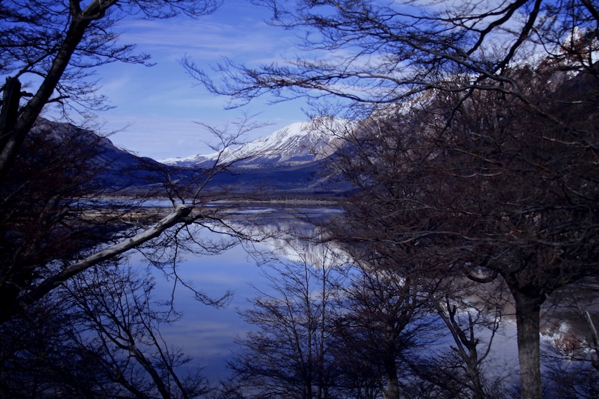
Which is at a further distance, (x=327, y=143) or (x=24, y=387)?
(x=327, y=143)

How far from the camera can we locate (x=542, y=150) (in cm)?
656

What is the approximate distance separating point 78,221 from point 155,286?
308 inches

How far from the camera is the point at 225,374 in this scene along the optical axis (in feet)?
41.0

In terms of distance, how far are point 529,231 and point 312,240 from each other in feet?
22.5

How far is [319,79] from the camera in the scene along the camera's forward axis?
5062 mm

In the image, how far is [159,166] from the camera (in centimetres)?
893

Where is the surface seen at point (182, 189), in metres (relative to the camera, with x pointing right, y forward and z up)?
(-2.08, 9.30, 0.17)

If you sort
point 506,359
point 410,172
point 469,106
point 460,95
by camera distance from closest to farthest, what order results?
point 410,172
point 460,95
point 469,106
point 506,359

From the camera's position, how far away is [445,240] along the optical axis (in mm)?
7293

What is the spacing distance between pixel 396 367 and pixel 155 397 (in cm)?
552

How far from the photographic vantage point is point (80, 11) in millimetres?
7199

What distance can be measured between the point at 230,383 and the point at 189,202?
15.4 feet

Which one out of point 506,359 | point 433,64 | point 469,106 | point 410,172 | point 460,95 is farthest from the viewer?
point 506,359

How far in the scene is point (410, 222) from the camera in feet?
26.9

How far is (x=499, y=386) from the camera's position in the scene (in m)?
11.9

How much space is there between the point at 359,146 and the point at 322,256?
3.77 meters

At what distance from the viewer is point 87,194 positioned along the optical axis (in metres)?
11.7

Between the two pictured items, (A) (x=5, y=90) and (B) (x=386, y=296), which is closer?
(A) (x=5, y=90)

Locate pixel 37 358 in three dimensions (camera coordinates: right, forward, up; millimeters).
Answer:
(-3010, 5969, -1823)

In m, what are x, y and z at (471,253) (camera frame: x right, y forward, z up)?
(1.90, 5.76, -0.60)

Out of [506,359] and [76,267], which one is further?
[506,359]

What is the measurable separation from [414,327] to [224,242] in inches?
239
